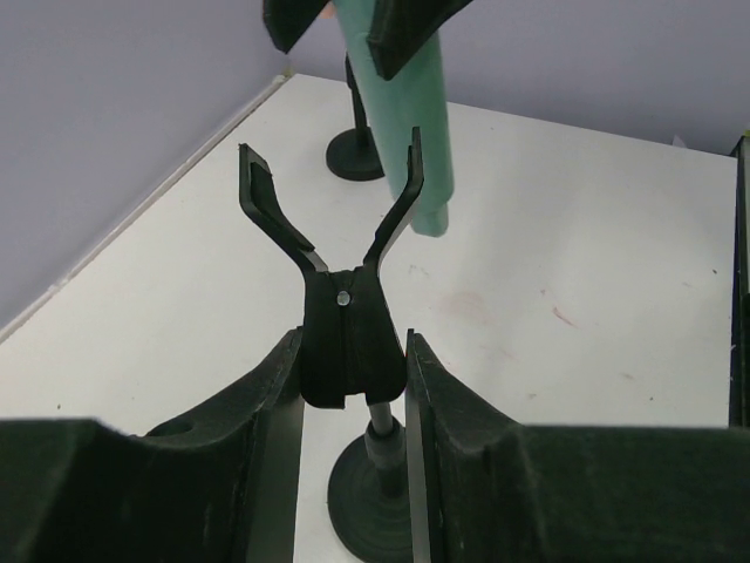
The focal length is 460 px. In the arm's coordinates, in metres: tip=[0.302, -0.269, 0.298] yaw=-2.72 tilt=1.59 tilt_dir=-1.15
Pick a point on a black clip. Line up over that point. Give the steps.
Black clip: pixel (349, 351)
Going straight down, the gripper lands at: (358, 344)
Gap right in the image ≈ 0.000 m
Gap up in the image ≈ -0.012 m
Image right, in the arm's axes = (cos(yaw), sin(yaw)) = (cos(-2.72), sin(-2.72)) = (-0.912, -0.409)
Image up, in the arm's axes = (-sin(yaw), cos(yaw)) = (0.409, -0.912)
Move = gap right * image right + gap up * image up = 0.000 * (-0.912, -0.409) + (-0.012) * (0.409, -0.912) = (-0.005, 0.011) m
Goal = tip + move = (0.302, -0.269) + (-0.005, 0.011) = (0.297, -0.258) m
Distance to move = sqrt((-0.005)^2 + 0.011^2) = 0.012 m
Lined up to begin with (within 0.02 m)? 0.012 < 0.02, so yes
